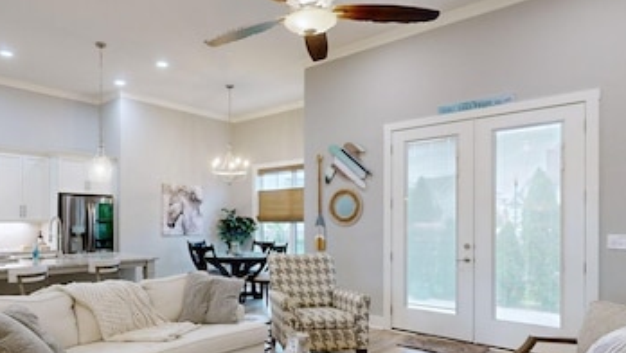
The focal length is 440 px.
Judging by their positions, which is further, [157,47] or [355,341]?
[157,47]

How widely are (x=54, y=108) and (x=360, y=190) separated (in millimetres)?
5222

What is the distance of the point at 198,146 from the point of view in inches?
332

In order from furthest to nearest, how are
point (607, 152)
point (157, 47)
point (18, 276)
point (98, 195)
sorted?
1. point (98, 195)
2. point (157, 47)
3. point (607, 152)
4. point (18, 276)

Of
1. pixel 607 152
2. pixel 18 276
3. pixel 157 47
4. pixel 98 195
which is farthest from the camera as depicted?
pixel 98 195

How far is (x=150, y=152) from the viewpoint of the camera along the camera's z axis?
24.7 feet

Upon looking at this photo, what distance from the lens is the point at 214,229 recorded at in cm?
863

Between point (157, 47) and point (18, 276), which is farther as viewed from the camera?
point (157, 47)

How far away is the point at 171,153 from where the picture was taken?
25.8ft

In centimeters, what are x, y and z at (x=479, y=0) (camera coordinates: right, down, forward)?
(159, -173, 504)

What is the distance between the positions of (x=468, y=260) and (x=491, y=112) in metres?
1.53

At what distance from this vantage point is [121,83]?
6852 millimetres

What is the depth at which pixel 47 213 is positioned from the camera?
249 inches

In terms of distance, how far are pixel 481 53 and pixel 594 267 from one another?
233 cm

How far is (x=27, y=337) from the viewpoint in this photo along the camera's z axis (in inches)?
89.4

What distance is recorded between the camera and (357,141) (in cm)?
576

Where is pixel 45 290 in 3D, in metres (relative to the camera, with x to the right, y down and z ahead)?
(-2.05, 0.87, 3.00)

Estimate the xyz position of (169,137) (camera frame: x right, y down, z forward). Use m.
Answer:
(-2.69, -0.70, 7.87)

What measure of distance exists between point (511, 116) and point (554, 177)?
0.71 m

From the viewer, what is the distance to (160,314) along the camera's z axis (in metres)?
3.58

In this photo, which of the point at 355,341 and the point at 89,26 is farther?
the point at 89,26

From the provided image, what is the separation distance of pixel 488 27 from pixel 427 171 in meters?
1.55

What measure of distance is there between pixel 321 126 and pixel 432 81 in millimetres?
1441
